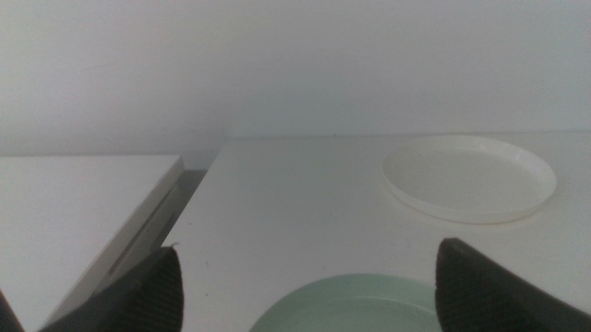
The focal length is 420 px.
Of the white bowl at x=470, y=178 and the mint green bowl at x=360, y=304, which is a longer way from the camera?
Answer: white bowl
In the actual world, point x=140, y=274 is how far from the white bowl at x=470, y=178? Give it in cm.
Answer: 47.3
Is distance camera to point x=214, y=65 smaller than 100 centimetres? Return a boolean.
Answer: true
quick check: point x=560, y=155 or point x=140, y=274 closer to cam?
Answer: point x=140, y=274
How far do you reckon the mint green bowl at x=360, y=304 is from point x=560, y=155? Give it in cm.
Answer: 36.2
How far does point x=34, y=186 lie from the point of view of this shot? Give it in cm.
Answer: 56.0
When you look at this photo, can you tell me which of the two, point x=169, y=162 or point x=249, y=275, is positioned farther away from the camera that took it?
Answer: point x=169, y=162
